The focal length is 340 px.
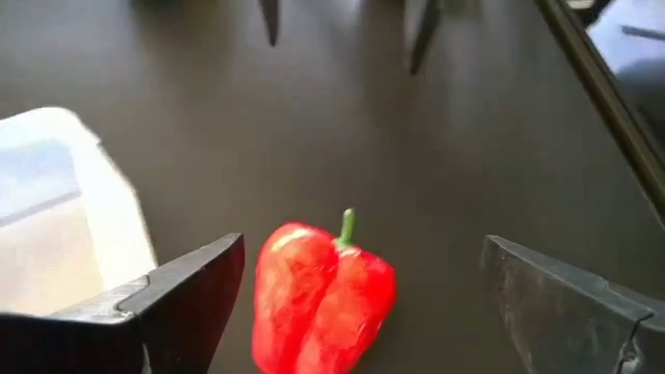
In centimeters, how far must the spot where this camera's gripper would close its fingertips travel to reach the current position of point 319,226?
10.0

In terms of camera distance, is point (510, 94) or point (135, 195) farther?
point (510, 94)

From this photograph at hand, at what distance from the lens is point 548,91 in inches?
10.17

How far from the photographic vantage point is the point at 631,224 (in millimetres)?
215

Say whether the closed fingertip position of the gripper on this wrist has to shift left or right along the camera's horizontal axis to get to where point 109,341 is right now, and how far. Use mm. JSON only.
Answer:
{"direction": "left", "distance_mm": 46}

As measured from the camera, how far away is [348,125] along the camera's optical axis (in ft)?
0.786

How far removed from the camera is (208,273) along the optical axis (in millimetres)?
81

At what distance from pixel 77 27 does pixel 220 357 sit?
0.283 metres

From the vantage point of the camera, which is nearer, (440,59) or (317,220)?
(317,220)

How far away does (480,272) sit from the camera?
200mm

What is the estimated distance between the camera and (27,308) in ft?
0.598

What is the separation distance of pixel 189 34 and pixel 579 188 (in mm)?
312

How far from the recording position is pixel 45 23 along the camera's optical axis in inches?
10.67

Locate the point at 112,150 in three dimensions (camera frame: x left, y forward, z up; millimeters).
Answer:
(150, 225, 28)

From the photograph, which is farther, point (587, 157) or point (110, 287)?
point (587, 157)

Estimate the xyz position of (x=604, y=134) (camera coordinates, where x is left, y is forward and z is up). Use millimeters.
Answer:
(-197, 243, 41)

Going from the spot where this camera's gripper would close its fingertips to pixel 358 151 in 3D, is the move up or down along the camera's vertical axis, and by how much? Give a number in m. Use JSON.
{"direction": "up", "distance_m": 0.047}

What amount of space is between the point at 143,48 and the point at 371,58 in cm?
18.0

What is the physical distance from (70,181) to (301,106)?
15.5 cm

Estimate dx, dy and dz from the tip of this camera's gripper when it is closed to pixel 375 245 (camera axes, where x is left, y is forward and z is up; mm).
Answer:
(-14, 94, -14)

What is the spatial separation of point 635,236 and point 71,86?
403 mm

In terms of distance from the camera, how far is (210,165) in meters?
0.220

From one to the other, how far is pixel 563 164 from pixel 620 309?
0.676 ft

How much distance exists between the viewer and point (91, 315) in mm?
56

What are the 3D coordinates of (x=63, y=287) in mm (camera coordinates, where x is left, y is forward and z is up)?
(153, 187, -54)
